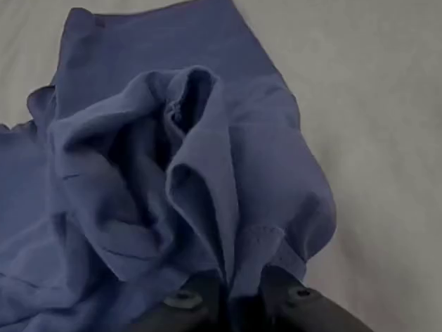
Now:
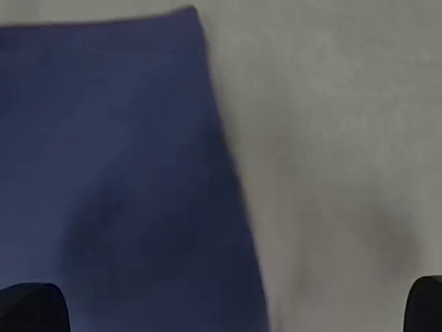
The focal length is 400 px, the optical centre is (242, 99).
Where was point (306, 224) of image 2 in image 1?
[322, 130]
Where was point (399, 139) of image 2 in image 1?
[375, 75]
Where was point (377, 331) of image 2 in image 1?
[384, 182]
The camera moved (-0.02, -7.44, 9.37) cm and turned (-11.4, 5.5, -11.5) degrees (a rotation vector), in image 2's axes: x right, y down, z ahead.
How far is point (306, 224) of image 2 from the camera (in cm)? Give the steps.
In image 1: (322, 130)
Lens distortion: too large to triangulate
Depth ≈ 15.9 cm
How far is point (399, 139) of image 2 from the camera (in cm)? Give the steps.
In image 1: (375, 75)
Lens distortion: too large to triangulate
Depth ≈ 18.3 cm
